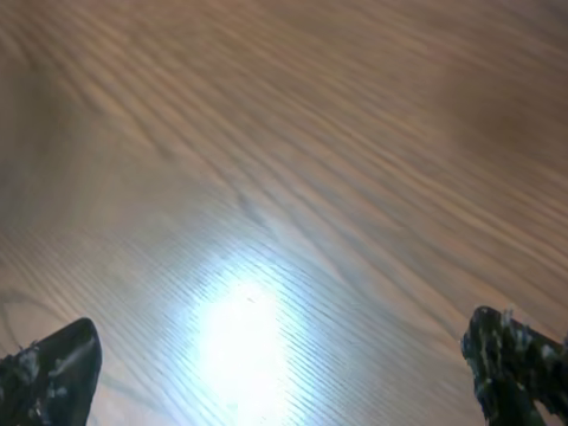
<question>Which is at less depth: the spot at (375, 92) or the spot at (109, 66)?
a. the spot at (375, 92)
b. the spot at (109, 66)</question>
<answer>a</answer>
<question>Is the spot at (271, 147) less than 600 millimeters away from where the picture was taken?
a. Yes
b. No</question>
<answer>a</answer>
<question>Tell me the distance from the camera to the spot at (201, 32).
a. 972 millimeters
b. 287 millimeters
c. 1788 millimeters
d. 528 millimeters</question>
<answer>b</answer>
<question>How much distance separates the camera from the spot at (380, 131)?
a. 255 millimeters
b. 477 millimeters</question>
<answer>a</answer>
